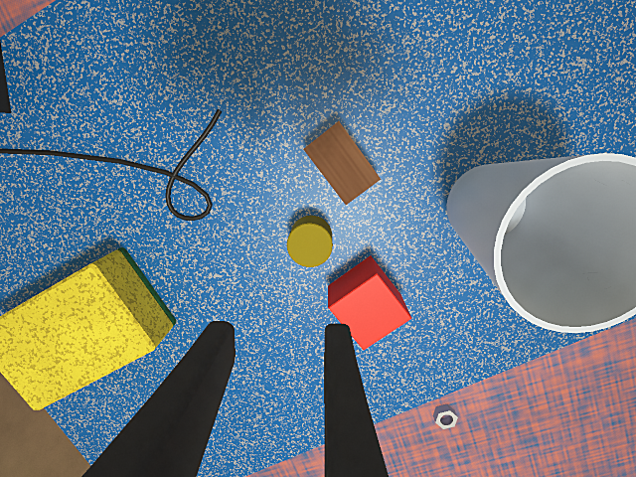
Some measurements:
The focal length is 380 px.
Question: Pick the nearer of the nut at (446,420) and the surface at (551,224).
Answer: The surface at (551,224)

Question: Where along the depth axis is the cube at (367,303), counting from the camera? Answer in centimetres. Round it. Write numbers in words.
Answer: Twenty-five centimetres

Question: Work out how far the surface at (391,457) is from the camera's viewpoint. Answer in centimetres. Round it. Write numbers in words.
Answer: Thirty-three centimetres

Question: What's the distance to the surface at (570,134) from the camera position? Answer in centimetres. Round it. Write numbers in words.
Answer: Twenty-six centimetres

Question: Estimate the real-world distance between the block at (342,163) and the sponge at (81,329). Answer in centimetres. Round it. Write numbers in words.
Answer: Twenty-one centimetres

Question: How far does the cylinder at (310,241) sit from the cube at (367,303)? Answer in centimetres. Round it. Write numbers in words.
Answer: Five centimetres

